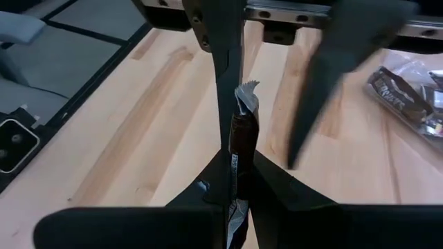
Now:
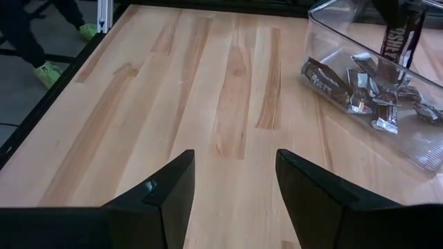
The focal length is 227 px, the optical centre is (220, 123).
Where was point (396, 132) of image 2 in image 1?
out of view
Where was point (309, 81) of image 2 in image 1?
[376, 92]
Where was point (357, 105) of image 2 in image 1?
[433, 126]
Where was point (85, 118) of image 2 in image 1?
[138, 96]
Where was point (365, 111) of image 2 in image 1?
[442, 135]
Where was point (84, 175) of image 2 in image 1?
[133, 153]
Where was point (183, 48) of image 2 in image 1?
hidden
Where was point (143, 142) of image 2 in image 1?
[195, 129]
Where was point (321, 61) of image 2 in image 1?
[394, 72]
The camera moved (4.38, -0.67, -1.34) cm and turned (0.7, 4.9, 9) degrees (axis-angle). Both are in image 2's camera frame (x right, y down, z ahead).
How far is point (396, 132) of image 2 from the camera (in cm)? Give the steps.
Same point in image 1: out of view, so can't triangulate
Depth by eye ~ 27.8 cm
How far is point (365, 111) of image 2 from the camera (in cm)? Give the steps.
Same point in image 1: (442, 135)
Lens distortion: small
With the camera's turn undone = (442, 135) rotated by (-0.7, -4.9, -9) degrees = (406, 106)
Shift in x = 406 - 365 = 41 px
Pixels from centre = 406 - 220 = 186 px
Depth = (focal length * move right - pixels from centre * move ahead) / shift = (227 * 4.38 - 186 * (-1.34)) / 41 = (994.26 - (-249.24)) / 41 = 1243.5 / 41 = 30.3 cm
